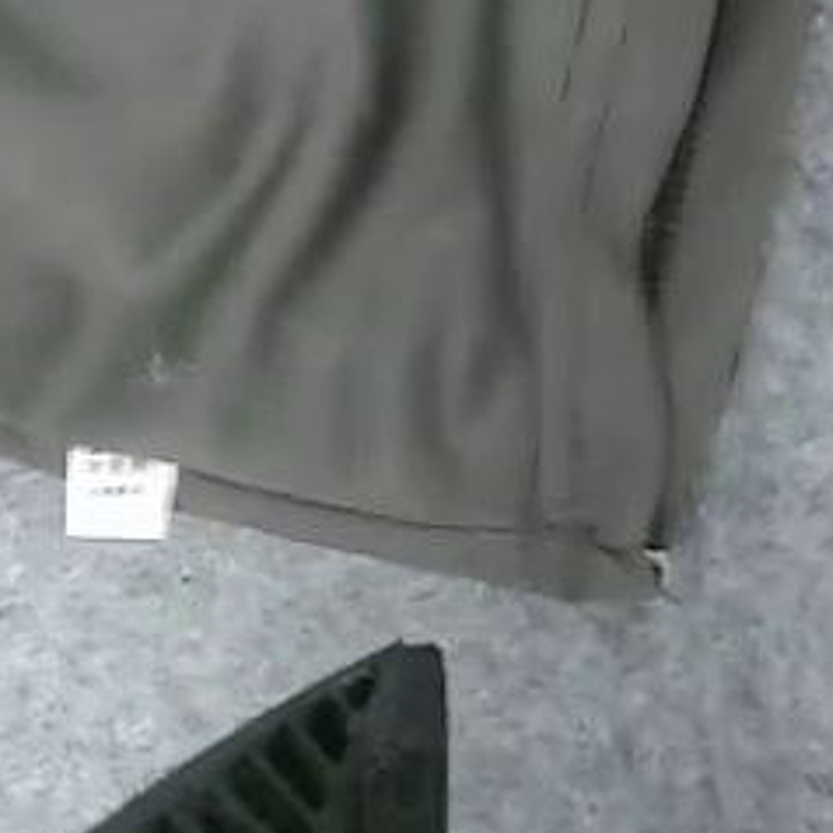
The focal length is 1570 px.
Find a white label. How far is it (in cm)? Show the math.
Position in the image: (113, 495)
Edges: (69, 493), (177, 500)
Size in pixels = sqrt((177 - 69)^2 + (500 - 493)^2) = 108 px
Physical size ≈ 1.7 cm
Distance from the camera = focal length * physical size / size in pixels = 1570 * 1.7 / 108 = 24.7 cm
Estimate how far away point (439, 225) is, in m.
0.235
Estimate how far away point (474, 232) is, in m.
0.235
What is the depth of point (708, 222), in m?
0.234
